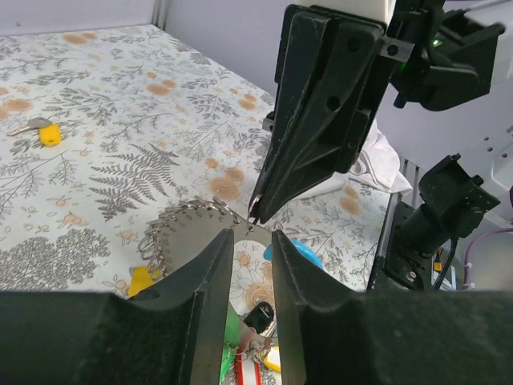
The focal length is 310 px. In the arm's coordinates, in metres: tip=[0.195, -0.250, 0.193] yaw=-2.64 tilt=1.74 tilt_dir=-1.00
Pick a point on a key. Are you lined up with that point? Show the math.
Key: at (36, 123)
Going straight down, the gripper lands at: (177, 374)
Gap right in the image ≈ -0.241 m
Gap up in the image ≈ 0.264 m
Image right, in the arm's axes = (cos(yaw), sin(yaw)) = (cos(-2.64), sin(-2.64)) = (-0.877, -0.481)
Image up, in the arm's axes = (-sin(yaw), cos(yaw)) = (0.481, -0.877)
Move = gap right × image right + gap up × image up = -0.241 × (-0.877, -0.481) + 0.264 × (0.481, -0.877) = (0.338, -0.116) m
Goal = tip + move = (0.195, -0.250) + (0.338, -0.116) = (0.533, -0.366) m
Distance to move = √(0.338² + (-0.116)²) = 0.357 m
Lined up (within 0.02 m)? 0.357 ≥ 0.02, so no
